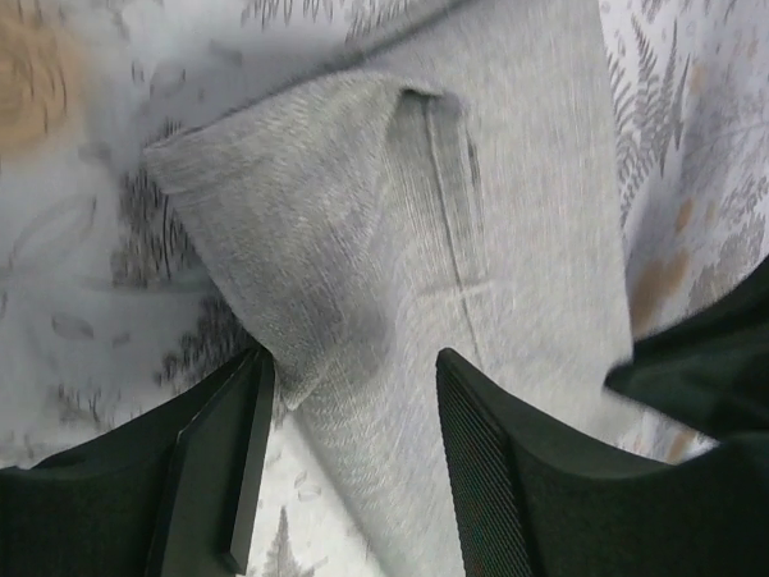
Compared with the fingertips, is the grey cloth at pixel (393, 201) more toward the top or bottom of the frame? Top
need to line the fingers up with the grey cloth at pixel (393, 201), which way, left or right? Right
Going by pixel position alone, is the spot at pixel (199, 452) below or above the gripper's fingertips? Below
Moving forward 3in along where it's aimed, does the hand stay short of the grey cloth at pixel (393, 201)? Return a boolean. False
